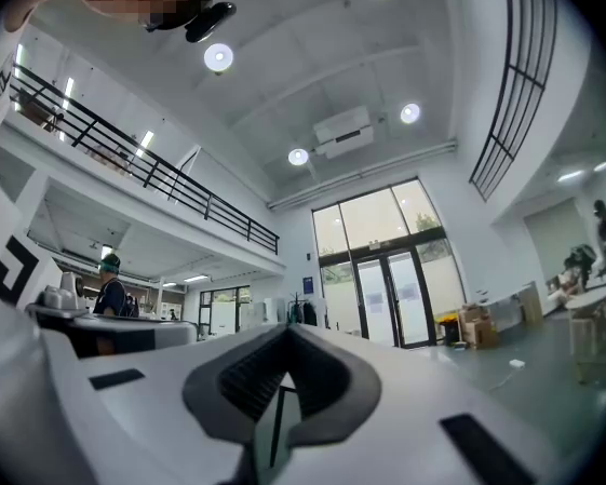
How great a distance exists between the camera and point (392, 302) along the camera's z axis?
12.113 ft

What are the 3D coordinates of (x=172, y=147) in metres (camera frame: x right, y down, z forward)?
(-3.732, -2.783, 3.470)

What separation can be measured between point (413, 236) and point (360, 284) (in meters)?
1.927

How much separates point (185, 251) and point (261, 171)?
3.599m

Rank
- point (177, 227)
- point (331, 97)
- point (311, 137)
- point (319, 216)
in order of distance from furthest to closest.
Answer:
1. point (319, 216)
2. point (311, 137)
3. point (331, 97)
4. point (177, 227)

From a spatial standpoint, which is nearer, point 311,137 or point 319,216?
point 311,137

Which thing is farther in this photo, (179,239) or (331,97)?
(331,97)

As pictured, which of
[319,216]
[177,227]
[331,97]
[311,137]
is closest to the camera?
[177,227]

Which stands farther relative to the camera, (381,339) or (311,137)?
(311,137)

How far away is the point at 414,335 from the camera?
3.211 m

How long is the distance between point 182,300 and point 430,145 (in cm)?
1080.8

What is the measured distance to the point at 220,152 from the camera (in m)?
3.710

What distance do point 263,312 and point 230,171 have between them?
4047 millimetres

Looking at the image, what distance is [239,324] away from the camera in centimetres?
498.9

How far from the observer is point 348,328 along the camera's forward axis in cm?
385.9

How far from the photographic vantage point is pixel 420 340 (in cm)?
309.5

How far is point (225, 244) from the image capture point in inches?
120.61

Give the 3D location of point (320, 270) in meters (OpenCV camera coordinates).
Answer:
(0.502, 0.810, 4.644)

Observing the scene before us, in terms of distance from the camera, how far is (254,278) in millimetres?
5202

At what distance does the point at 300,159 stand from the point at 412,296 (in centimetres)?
451.3

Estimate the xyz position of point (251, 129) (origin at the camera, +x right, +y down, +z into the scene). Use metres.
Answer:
(-1.423, -3.227, 3.917)

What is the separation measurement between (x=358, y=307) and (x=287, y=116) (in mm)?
5410

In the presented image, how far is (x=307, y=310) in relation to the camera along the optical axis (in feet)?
12.847
